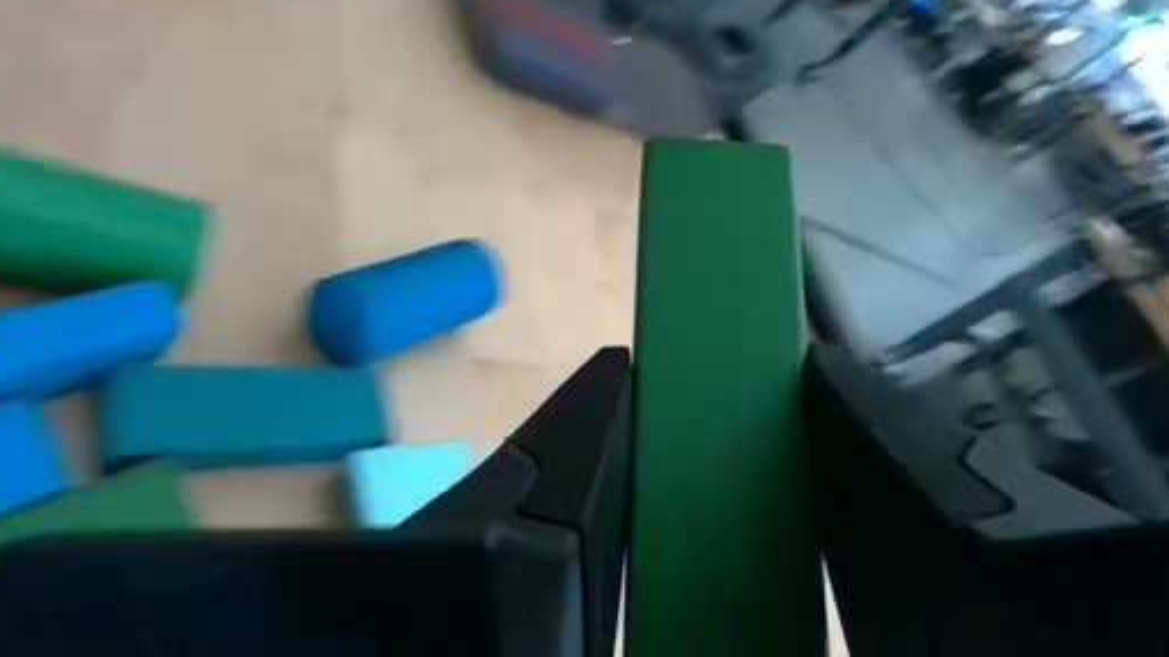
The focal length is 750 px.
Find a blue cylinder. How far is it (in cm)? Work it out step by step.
Position in the image: (393, 302)
Endpoints: (310, 333), (498, 270)
Span in pixels = sqrt((498 - 310)^2 + (333 - 270)^2) = 198 px
Real span: about 6.6 cm
Depth = focal length * real span / span in pixels = 750 * 6.6 / 198 = 25.0 cm
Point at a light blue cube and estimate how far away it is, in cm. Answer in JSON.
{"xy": [398, 474], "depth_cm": 20.9}
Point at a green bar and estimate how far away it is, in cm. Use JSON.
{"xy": [726, 600], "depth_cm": 8.6}
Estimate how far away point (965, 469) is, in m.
0.068
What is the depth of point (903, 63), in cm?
432.4
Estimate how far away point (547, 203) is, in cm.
36.3
